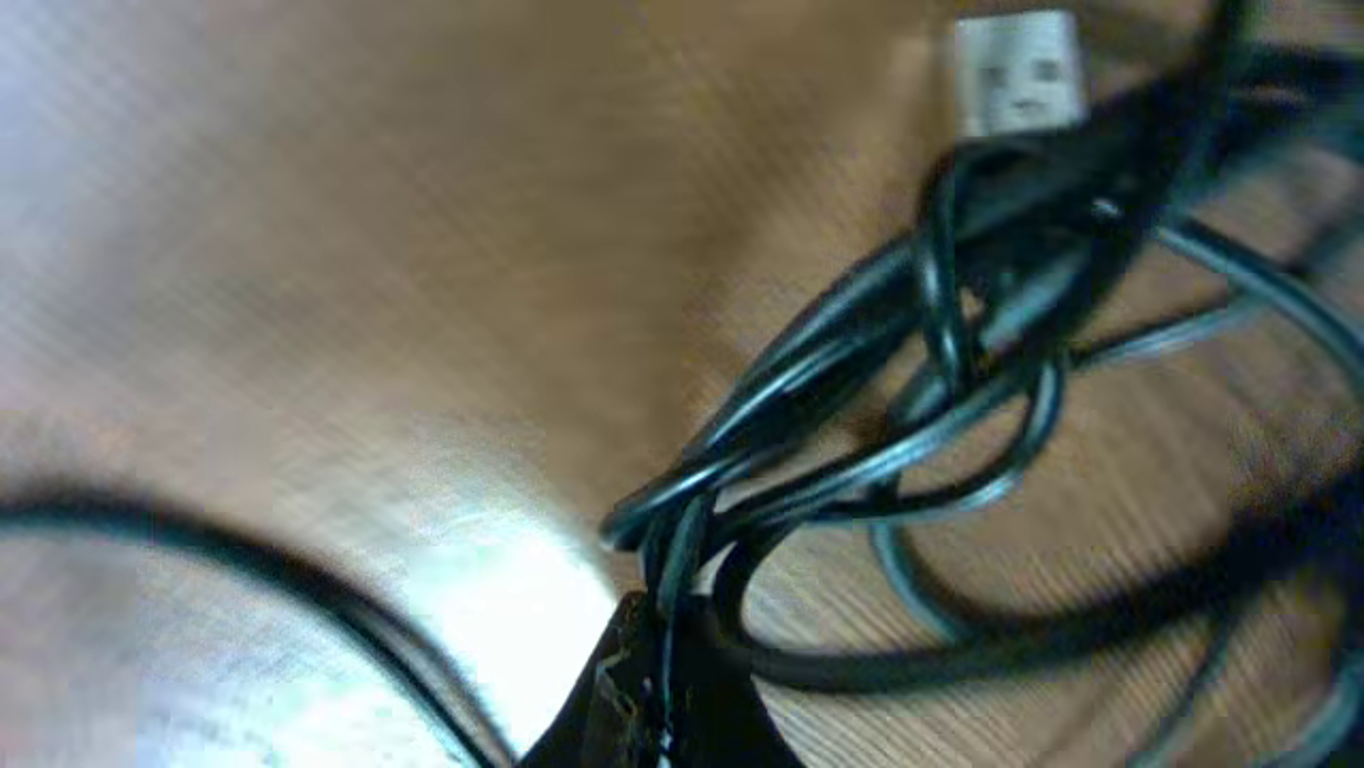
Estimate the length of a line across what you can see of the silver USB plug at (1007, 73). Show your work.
Actual span: about 1.4 cm
Edge pixels: (955, 79), (1080, 66)
Span in pixels = sqrt((1080 - 955)^2 + (79 - 66)^2) = 126 px
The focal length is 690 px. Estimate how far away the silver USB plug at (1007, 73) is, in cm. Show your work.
Distance = focal length * actual span / span in pixels = 690 * 1.4 / 126 = 7.7 cm
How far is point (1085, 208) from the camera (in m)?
0.080
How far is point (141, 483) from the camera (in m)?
0.080
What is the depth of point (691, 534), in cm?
8.9
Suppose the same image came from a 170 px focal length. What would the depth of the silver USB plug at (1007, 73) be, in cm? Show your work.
Distance = focal length * actual span / span in pixels = 170 * 1.4 / 126 = 1.9 cm
